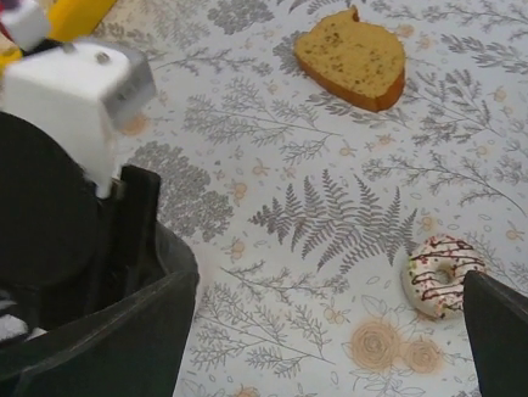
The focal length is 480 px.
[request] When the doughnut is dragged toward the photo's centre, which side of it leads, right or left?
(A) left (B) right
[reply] (A) left
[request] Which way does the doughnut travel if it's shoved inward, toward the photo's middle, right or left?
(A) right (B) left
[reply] (B) left
